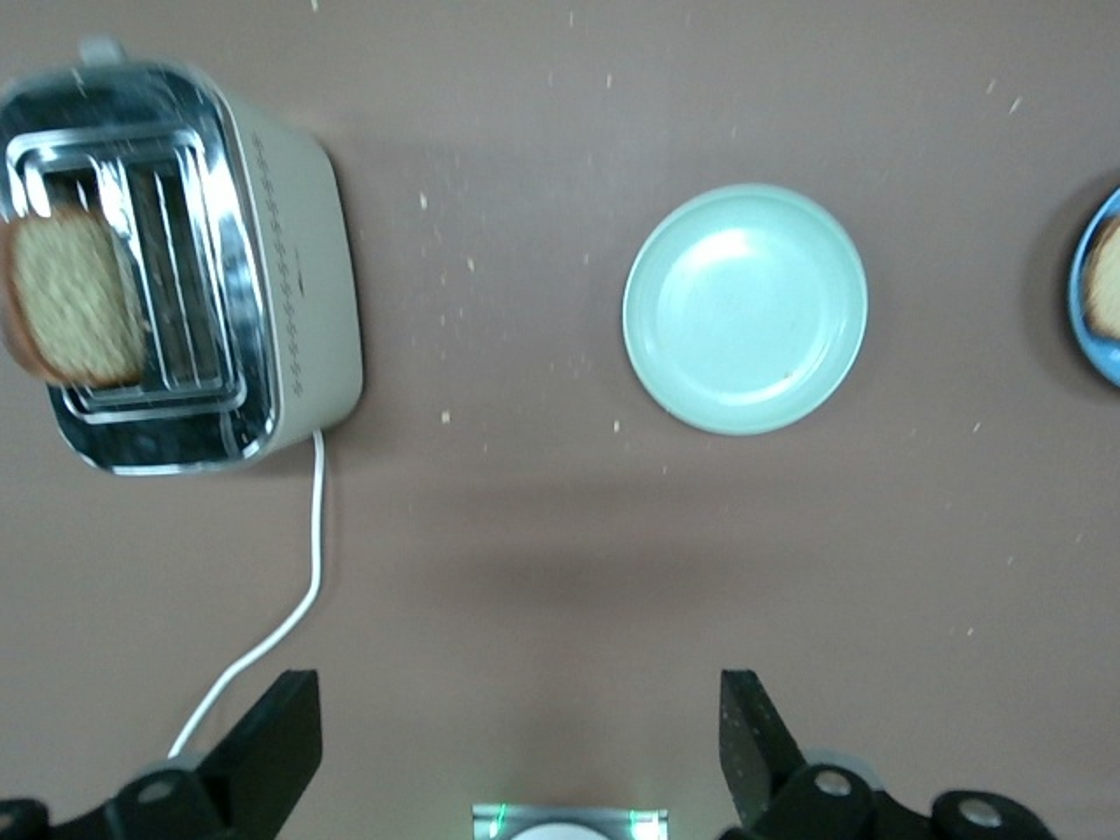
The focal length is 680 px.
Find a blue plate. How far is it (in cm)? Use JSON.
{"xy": [744, 305], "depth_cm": 56.8}
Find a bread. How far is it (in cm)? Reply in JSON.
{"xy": [72, 301], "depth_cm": 39.8}
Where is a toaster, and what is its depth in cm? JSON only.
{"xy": [219, 202], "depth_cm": 40.3}
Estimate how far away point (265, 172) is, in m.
0.43
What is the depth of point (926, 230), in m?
0.56
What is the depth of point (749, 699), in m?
0.13
